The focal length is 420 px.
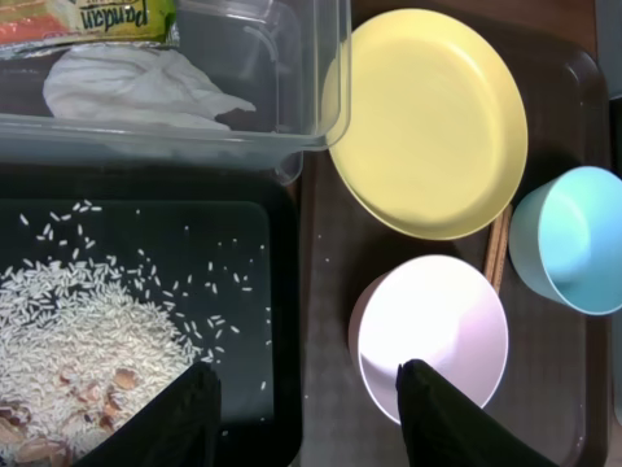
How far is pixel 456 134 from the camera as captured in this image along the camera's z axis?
36.1 cm

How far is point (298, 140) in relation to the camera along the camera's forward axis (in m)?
0.214

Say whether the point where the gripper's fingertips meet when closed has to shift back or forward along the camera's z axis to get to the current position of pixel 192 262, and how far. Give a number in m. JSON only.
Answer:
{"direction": "forward", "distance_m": 0.193}

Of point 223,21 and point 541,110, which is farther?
point 541,110

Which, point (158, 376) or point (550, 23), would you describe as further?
point (550, 23)

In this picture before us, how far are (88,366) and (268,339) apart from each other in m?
0.118

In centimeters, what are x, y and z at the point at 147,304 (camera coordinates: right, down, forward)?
(-10.9, 4.7, 27.7)

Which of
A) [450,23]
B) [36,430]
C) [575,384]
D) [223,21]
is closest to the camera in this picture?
[36,430]

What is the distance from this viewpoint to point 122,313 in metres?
0.271

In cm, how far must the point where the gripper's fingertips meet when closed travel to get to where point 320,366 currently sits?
22.7

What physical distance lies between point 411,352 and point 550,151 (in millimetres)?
234

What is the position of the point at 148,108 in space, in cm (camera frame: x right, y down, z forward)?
(-10.1, -7.8, 26.0)

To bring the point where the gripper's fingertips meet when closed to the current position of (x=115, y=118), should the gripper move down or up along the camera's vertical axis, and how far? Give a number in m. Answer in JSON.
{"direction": "up", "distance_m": 0.104}

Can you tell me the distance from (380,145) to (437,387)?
28.1 cm

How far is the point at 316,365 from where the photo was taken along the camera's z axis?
31.1cm

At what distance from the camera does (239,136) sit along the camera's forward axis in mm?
204

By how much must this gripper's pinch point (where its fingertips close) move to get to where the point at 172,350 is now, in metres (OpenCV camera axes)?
(-0.090, 0.045, 0.184)

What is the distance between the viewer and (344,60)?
0.220 metres

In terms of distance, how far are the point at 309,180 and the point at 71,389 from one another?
0.211 m

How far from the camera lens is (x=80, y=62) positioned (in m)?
0.254

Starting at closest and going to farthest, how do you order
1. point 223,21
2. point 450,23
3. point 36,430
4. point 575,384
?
1. point 36,430
2. point 223,21
3. point 450,23
4. point 575,384

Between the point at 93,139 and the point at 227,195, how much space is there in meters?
0.099

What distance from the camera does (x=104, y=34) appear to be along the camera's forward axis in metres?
0.255

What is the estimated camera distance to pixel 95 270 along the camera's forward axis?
0.268 m

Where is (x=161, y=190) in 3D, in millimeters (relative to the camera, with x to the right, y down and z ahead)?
(-100, -29, 278)

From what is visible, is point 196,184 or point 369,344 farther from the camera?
point 369,344

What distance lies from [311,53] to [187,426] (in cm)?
25.0
